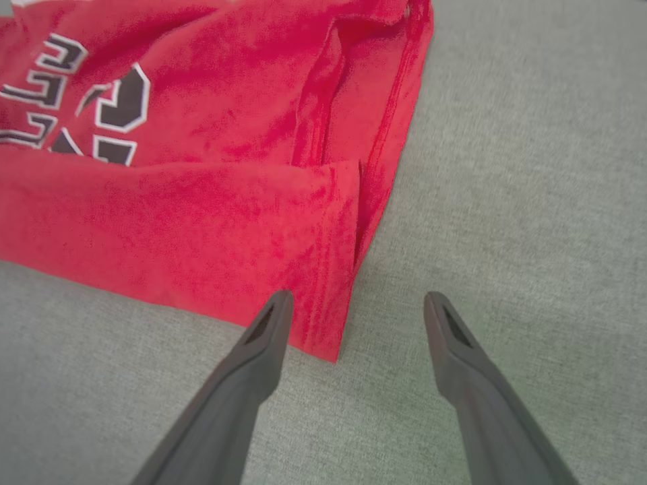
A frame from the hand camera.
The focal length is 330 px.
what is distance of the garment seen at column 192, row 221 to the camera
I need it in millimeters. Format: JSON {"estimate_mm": 194}
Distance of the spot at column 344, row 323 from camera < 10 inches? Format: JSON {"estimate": true}
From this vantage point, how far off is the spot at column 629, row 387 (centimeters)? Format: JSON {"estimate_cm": 13.4}
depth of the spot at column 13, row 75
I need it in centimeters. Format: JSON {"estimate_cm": 25.4}
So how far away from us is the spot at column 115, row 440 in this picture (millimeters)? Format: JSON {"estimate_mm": 186}
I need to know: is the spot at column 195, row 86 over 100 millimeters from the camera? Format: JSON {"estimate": true}
